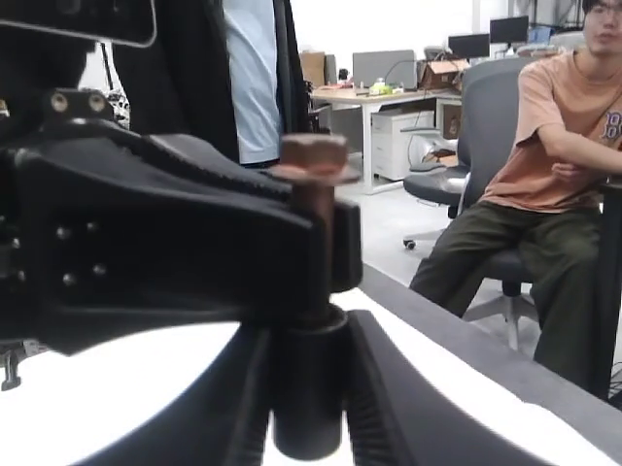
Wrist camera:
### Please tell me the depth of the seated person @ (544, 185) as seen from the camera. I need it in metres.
1.49 meters

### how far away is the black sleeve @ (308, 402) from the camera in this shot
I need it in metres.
0.11 meters

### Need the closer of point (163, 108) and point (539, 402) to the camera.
Point (539, 402)

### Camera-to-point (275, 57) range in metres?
1.22 meters

